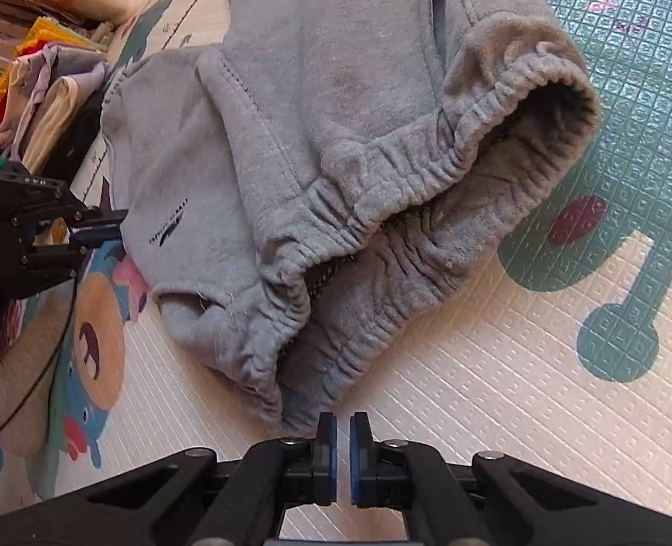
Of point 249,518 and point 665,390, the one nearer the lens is point 249,518.
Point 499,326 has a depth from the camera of 0.146m.
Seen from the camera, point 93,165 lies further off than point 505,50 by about 0.401m.
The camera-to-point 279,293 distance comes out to 0.155m.
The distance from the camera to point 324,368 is 0.160m.
